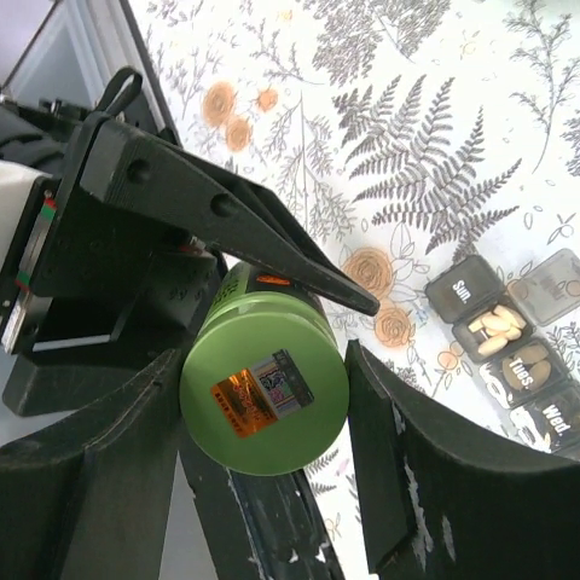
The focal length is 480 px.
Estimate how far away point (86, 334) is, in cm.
18.8
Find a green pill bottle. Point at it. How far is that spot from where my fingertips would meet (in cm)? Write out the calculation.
Where the fingertips would meet: pixel (266, 356), depth ≈ 14.9 cm
Green pill bottle: pixel (264, 387), depth ≈ 13.4 cm
Forward = object depth − fingertip depth = 13.4 − 14.9 = -1.5 cm
Right of the fingertips ≈ -0.1 cm
Down from the fingertips ≈ 0.7 cm
Distance = √(forward² + right² + down²) = √((-1.5)² + (-0.1)² + 0.7²) = 1.7 cm
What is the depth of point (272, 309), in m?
0.133
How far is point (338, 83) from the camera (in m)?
0.355
